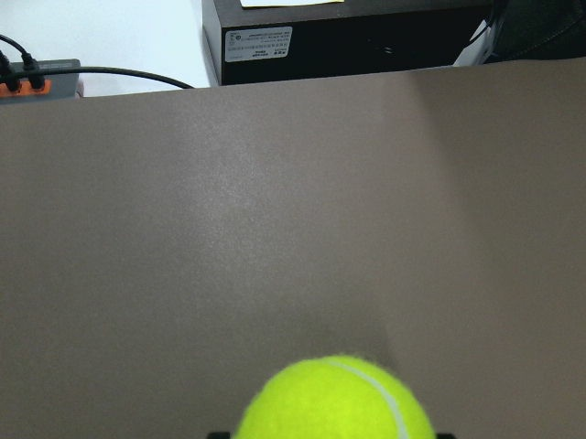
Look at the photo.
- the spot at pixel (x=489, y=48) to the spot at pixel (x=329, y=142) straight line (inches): 7.3
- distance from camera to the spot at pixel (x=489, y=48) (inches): 12.8
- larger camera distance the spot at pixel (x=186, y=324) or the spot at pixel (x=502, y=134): spot at pixel (x=502, y=134)
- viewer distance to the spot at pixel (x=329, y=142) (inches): 9.0
